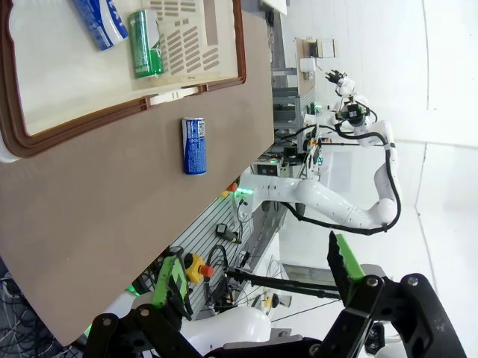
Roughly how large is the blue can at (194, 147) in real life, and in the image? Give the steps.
True size ~ 13.4 cm
Endpoints: (193, 117), (195, 175)
Size in pixels = sqrt((195 - 193)**2 + (175 - 117)**2) = 58 px
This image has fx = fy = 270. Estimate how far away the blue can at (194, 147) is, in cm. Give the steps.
Distance = focal length * true size / size in pixels = 270 * 13.4 / 58 = 62.4 cm
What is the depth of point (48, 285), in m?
0.32
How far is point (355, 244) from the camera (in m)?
3.89
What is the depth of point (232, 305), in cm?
110.1
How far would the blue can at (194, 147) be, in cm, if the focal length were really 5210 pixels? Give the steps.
Distance = focal length * true size / size in pixels = 5210 * 13.4 / 58 = 1203.7 cm
